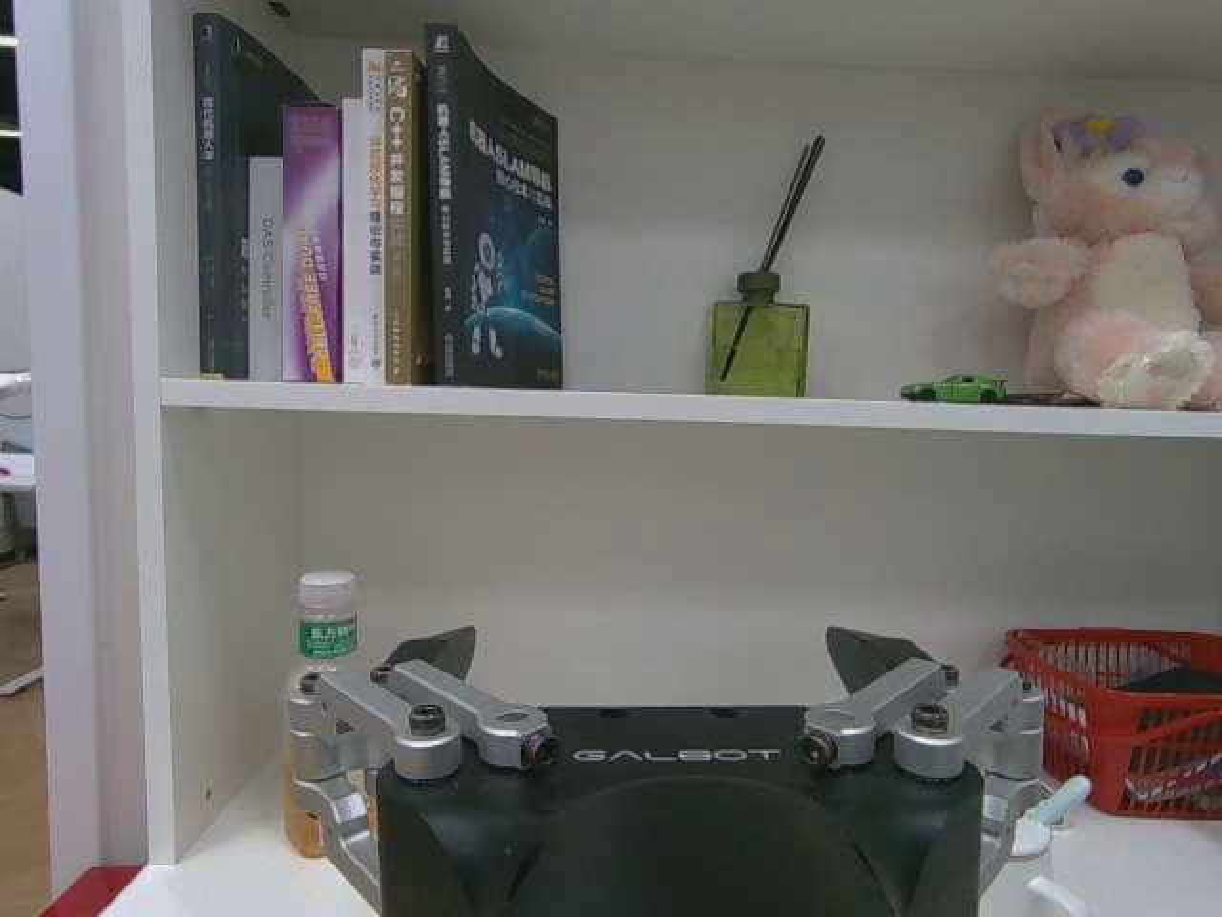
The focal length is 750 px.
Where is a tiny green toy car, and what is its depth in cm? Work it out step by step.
Pixel: (955, 388)
Opposite edges: (900, 389), (1007, 389)
Size in pixels = 1007 − 900 = 107 px
Actual size ≈ 8.4 cm
Distance = focal length × actual size / size in pixels = 750 × 8.4 / 107 = 58.9 cm
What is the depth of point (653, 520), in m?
0.759
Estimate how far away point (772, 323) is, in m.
0.704
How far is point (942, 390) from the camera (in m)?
0.620
